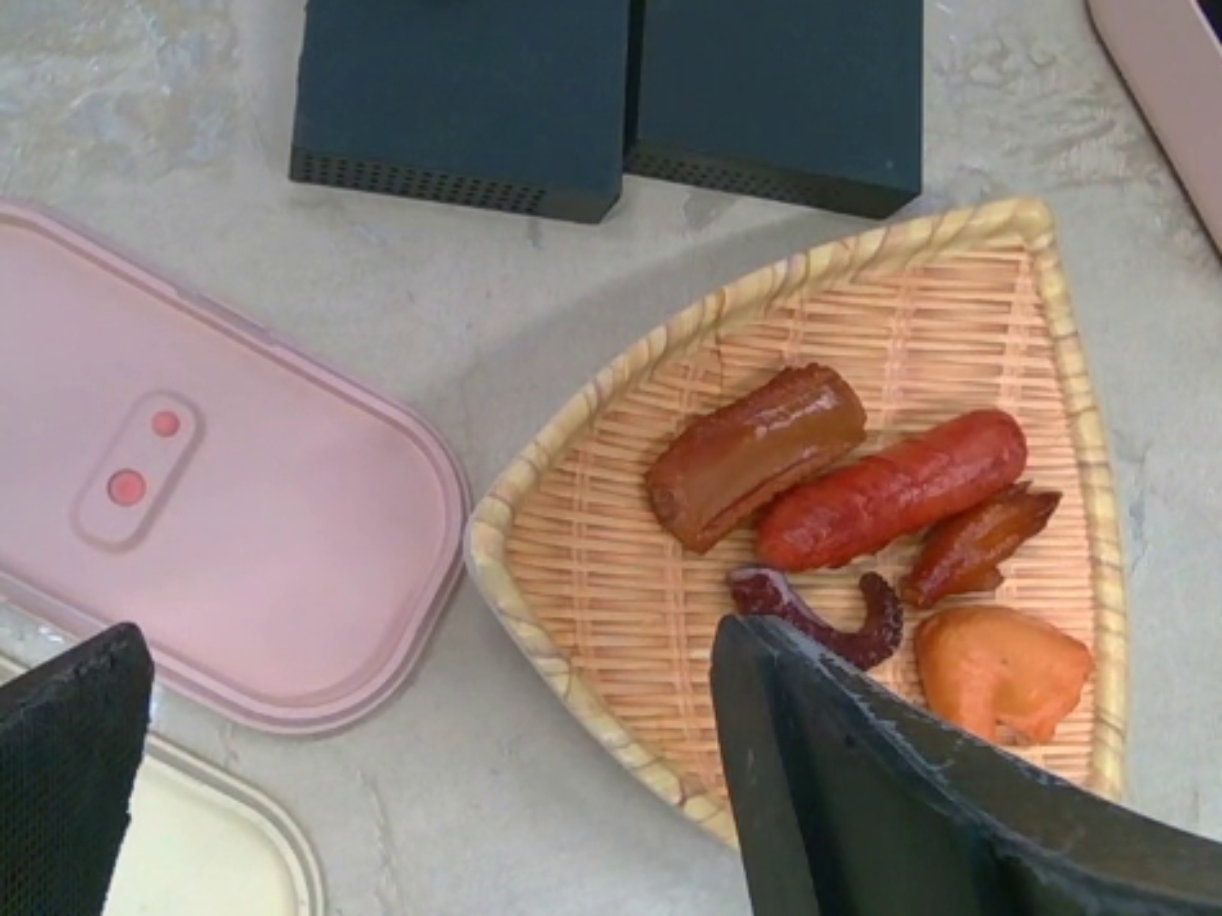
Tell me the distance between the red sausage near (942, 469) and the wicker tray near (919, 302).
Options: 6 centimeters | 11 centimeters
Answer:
6 centimeters
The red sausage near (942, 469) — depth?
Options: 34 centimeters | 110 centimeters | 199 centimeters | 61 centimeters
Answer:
34 centimeters
